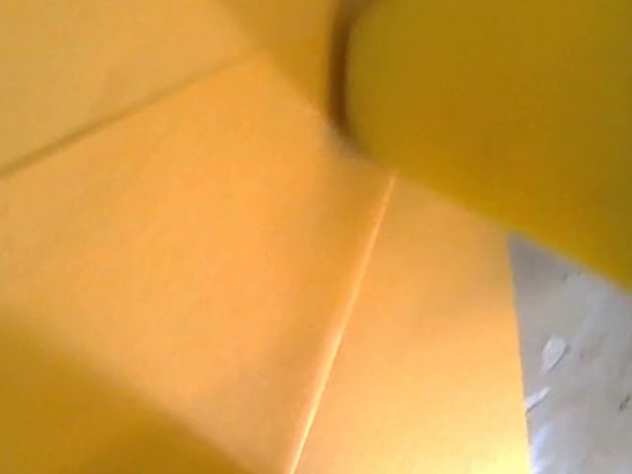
**Who's farther from the camera here, the surface at (x=564, y=334) or the surface at (x=13, y=287)? Answer in a sentence.**
Of the two, the surface at (x=564, y=334) and the surface at (x=13, y=287), the farther is the surface at (x=564, y=334).

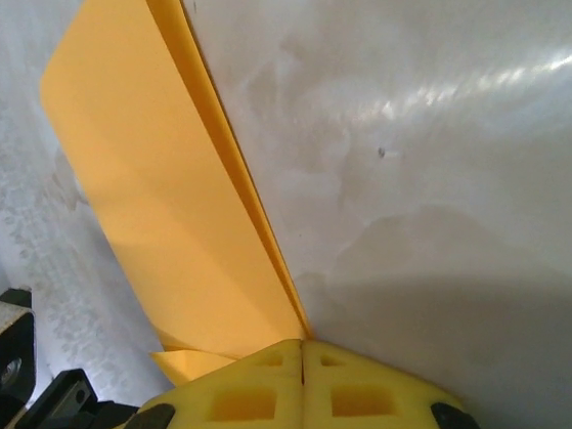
**Who's farther from the camera here, the surface at (x=429, y=275) or the surface at (x=3, y=389)? Answer in a sentence.**
Of the two, the surface at (x=429, y=275) and the surface at (x=3, y=389), the farther is the surface at (x=3, y=389).

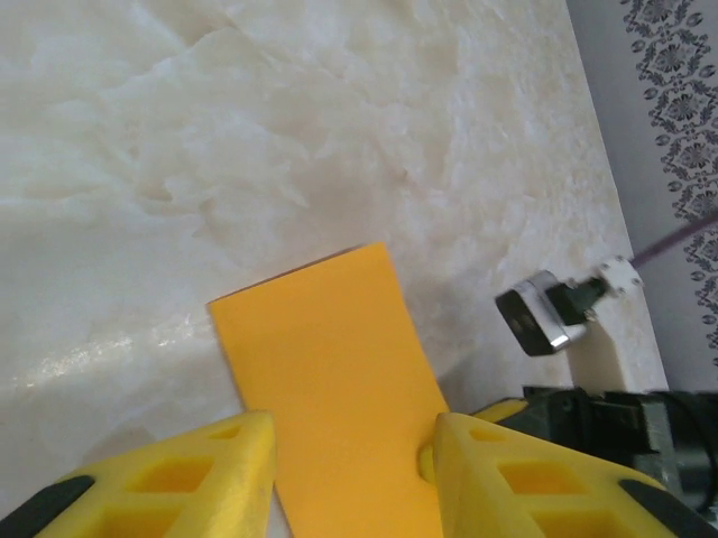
**Who's farther from the camera here, the surface at (x=240, y=79) or the surface at (x=532, y=66)? Answer in a sentence.**
Of the two, the surface at (x=240, y=79) and the surface at (x=532, y=66), the farther is the surface at (x=532, y=66).

